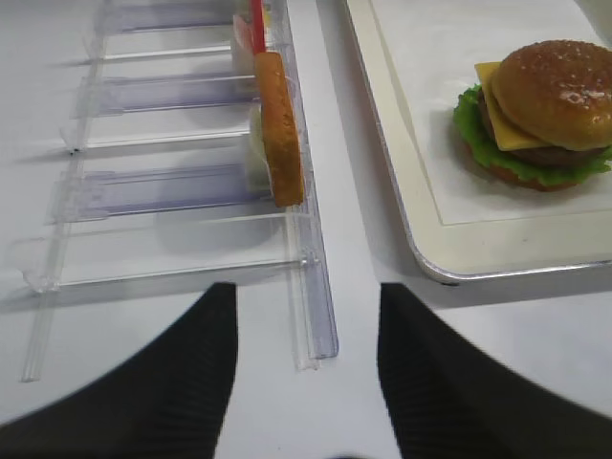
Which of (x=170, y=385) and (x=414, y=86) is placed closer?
(x=170, y=385)

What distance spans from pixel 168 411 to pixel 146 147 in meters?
0.378

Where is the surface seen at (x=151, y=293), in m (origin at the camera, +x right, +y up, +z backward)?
(-0.112, -0.061, -0.338)

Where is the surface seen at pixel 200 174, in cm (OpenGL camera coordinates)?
(-9.0, 2.8, -39.6)

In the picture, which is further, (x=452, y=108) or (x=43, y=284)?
(x=452, y=108)

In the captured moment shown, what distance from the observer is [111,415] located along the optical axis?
6.1 centimetres

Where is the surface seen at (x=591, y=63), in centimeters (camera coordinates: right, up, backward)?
(21.1, 10.7, -35.0)

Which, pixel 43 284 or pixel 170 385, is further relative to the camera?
pixel 43 284

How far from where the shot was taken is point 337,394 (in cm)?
29.4

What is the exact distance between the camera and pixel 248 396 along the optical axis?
297 mm

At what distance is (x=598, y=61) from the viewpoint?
35.2 centimetres

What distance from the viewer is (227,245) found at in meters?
0.356

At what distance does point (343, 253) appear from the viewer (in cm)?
35.1

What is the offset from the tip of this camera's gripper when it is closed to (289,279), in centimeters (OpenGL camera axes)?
(-1.4, -2.4, -21.8)

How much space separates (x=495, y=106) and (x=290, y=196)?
7.18 inches

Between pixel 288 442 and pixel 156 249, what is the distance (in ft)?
0.551

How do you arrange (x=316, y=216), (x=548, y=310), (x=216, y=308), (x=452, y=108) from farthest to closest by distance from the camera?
(x=452, y=108) → (x=316, y=216) → (x=548, y=310) → (x=216, y=308)

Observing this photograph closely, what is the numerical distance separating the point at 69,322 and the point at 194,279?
89 mm

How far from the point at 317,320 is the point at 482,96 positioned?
8.82 inches

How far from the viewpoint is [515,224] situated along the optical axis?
352 mm

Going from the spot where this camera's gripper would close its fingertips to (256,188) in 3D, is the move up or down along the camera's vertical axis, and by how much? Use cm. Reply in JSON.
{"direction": "up", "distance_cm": 4.3}

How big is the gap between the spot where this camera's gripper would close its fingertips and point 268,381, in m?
0.201

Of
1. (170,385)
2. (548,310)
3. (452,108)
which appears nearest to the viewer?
(170,385)

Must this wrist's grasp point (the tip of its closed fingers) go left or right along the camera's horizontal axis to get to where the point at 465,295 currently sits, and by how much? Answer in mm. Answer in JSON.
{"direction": "right", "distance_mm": 109}

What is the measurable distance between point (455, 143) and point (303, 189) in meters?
0.161

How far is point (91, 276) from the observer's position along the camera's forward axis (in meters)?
0.346

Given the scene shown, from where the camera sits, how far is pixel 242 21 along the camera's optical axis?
40.7 centimetres
